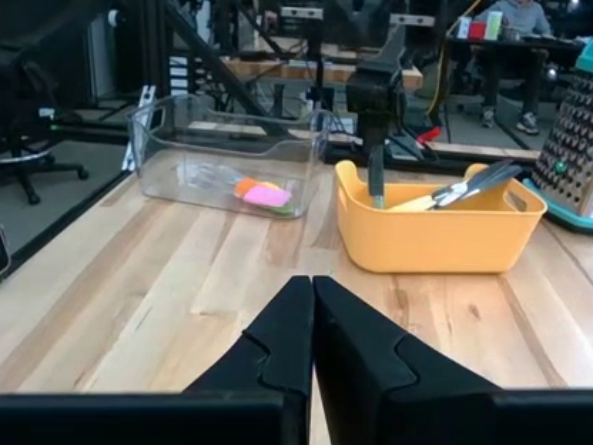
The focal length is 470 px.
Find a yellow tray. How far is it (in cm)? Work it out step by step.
Position in the image: (468, 237)
Endpoints: (338, 214), (530, 235)
Size in the image = √((530 − 338)² + (235 − 214)²) = 193 px
True size ≈ 19.1 cm
Depth = focal length × true size ÷ size in the image = 470 × 19.1 ÷ 193 = 46.5 cm
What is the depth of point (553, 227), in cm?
58.6
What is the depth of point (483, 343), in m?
0.388
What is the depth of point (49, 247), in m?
0.490
